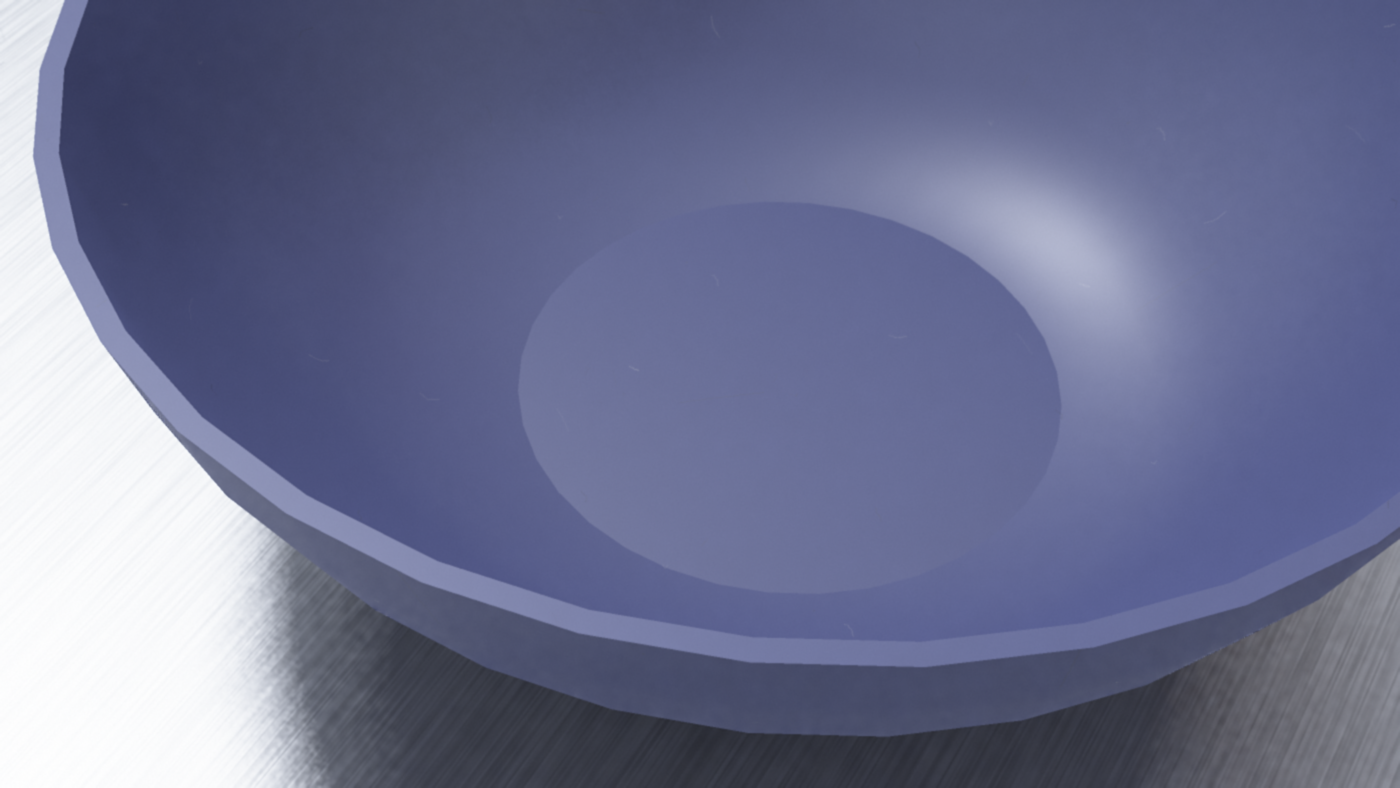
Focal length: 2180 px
The spot at (455, 751) or the bowl located at (763, 325), farther from camera? Return JSON.
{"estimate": "bowl located at (763, 325)"}
Checking: how far is the spot at (1189, 90) from my camera right now, in centimetres? Return JSON.
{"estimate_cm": 33.2}
Can you tell how far the spot at (55, 0) is from the camera, in centimetres? Return JSON.
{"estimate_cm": 38.3}
Depth of the spot at (885, 393) from the viewer, in centimetres? Return JSON.
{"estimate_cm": 31.6}
The spot at (1125, 466) vs the spot at (39, 36), which is nearer the lens? Return JSON.
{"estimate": "spot at (1125, 466)"}
Distance of the spot at (482, 250) from the lens, in centimetres? Return JSON.
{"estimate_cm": 33.1}
I'd like to know the distance between the bowl located at (763, 325) and the spot at (455, 751). Measure in centimetres. Return JSON.
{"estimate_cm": 8.4}
